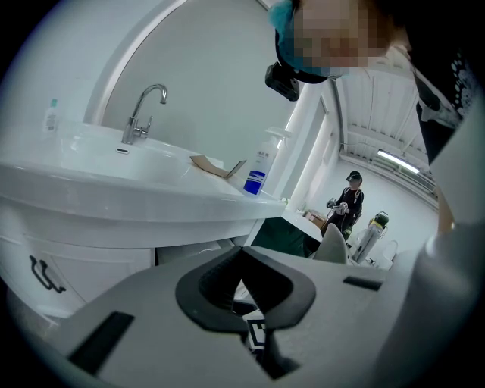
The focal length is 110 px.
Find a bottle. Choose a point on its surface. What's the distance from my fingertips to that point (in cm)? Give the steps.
Where the fingertips would meet: pixel (250, 243), depth: about 11.0 cm
Bottle: pixel (267, 152), depth: about 34.7 cm
Ahead = object depth - fingertip depth = 34.7 - 11.0 = 23.7 cm
Right of the fingertips: about 6.8 cm
Down from the fingertips: about -17.6 cm
Total distance = sqrt(ahead^2 + right^2 + down^2) = sqrt(23.7^2 + 6.8^2 + (-17.6)^2) = 30.3 cm
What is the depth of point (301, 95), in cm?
125.7
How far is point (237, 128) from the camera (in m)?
0.945
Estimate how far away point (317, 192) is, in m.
2.818
